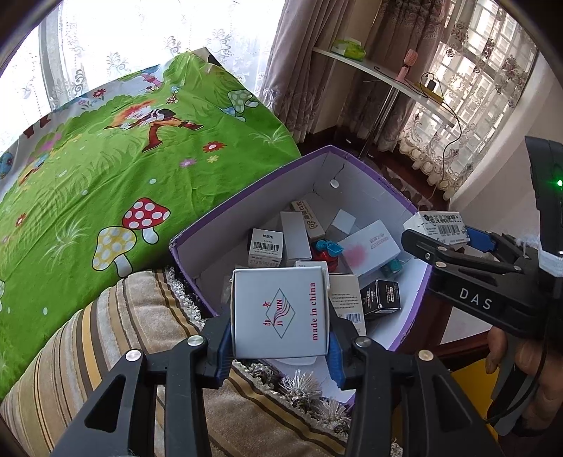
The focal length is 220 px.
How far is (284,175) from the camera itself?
296 millimetres

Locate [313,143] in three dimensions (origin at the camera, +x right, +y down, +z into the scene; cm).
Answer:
(24.9, -68.9, 137.8)

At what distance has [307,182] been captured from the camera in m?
0.377

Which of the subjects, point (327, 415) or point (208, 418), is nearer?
point (208, 418)

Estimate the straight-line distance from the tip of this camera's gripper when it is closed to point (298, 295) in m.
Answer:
0.043

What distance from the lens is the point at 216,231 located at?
0.257 meters

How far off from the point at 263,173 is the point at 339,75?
4.032ft

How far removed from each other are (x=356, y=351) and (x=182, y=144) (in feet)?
1.152

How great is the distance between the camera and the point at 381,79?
23.18 inches

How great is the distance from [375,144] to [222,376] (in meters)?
1.789

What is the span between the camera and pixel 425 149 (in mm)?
1205

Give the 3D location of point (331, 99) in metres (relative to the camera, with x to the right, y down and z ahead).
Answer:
(0.347, -0.928, 1.150)

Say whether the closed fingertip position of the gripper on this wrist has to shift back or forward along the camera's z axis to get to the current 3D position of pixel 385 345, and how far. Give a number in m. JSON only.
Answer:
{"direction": "forward", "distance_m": 0.076}

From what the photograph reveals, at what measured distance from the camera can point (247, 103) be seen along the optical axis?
336 mm

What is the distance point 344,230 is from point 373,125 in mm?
1039

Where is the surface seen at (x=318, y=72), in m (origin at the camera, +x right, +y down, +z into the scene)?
(0.206, -0.865, 0.838)

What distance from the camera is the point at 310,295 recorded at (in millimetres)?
91

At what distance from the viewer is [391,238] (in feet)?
1.038

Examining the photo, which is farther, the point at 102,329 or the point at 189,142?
the point at 189,142

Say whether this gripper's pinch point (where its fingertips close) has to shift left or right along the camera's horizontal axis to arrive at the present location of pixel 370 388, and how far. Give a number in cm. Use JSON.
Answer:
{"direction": "right", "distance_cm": 2.8}

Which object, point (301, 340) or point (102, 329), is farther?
point (102, 329)

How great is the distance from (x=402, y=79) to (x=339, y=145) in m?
0.853

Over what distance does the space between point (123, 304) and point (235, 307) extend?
0.396ft

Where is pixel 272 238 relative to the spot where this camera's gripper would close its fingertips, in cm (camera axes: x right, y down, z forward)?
(-0.6, -4.0, 14.3)

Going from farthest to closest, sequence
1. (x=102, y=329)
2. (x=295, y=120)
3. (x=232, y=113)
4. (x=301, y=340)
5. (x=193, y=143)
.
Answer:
(x=295, y=120) → (x=232, y=113) → (x=193, y=143) → (x=102, y=329) → (x=301, y=340)

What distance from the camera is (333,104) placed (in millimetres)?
1225

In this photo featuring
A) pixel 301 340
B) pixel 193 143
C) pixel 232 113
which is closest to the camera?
pixel 301 340
